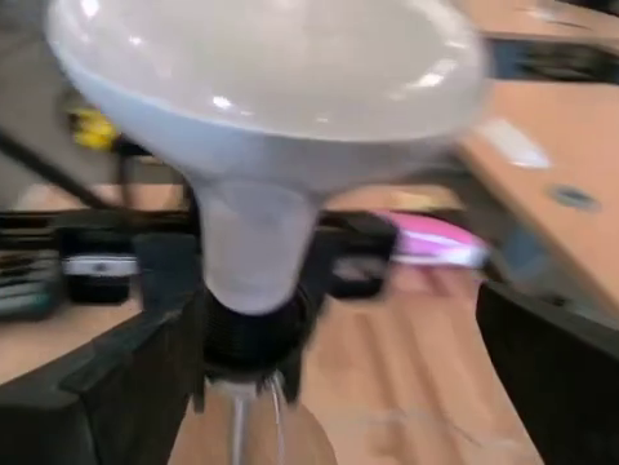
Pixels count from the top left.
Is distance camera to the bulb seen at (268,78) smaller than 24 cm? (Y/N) Y
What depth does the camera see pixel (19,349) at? 48.1 cm
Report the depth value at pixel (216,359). 17.2 cm
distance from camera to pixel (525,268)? 65.2 cm
